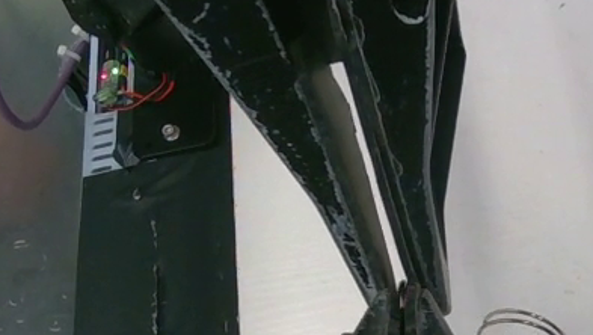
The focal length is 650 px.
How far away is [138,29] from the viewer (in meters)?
0.513

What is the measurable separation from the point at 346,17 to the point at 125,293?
1.348 ft

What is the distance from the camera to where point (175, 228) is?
20.24 inches

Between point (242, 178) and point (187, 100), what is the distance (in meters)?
0.087

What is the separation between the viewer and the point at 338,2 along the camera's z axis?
0.448 ft

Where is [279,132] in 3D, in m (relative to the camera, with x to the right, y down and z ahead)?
(-0.003, -0.007, 0.145)

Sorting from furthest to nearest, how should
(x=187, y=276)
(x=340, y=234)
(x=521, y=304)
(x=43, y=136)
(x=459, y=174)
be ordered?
(x=43, y=136) → (x=187, y=276) → (x=459, y=174) → (x=521, y=304) → (x=340, y=234)

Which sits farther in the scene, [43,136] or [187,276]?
[43,136]

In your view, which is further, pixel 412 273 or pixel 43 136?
pixel 43 136

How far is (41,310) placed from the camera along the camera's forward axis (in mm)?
521

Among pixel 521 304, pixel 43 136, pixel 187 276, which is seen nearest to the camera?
pixel 521 304

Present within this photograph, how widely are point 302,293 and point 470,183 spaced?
0.468 feet

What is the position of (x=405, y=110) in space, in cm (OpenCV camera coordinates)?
(2.4, -1.2, 14.1)

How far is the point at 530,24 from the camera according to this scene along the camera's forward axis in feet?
1.627

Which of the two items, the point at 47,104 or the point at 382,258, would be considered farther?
the point at 47,104

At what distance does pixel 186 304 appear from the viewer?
48.5 centimetres

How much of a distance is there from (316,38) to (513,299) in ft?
1.062

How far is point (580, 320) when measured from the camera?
0.391m

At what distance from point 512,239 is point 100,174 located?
0.330 m

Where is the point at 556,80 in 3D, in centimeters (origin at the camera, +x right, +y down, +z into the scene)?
(19.4, -6.6, 46.9)

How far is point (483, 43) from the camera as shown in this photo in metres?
0.501

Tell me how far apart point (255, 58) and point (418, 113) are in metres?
0.036

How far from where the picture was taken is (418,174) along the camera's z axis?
14.8 centimetres
